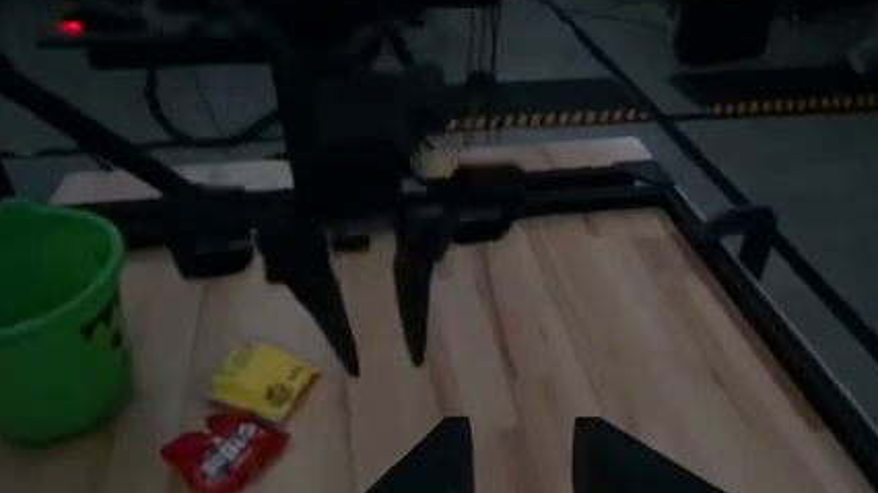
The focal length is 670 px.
Turn the image upside down: which of the yellow candy packet located at (264, 378) or the red packet located at (219, 456) would now appear higher?
The red packet.
In pixel coordinates where y counts downward from the top row, which of the yellow candy packet located at (264, 378) or the red packet located at (219, 456) has the larger y value?
The red packet.
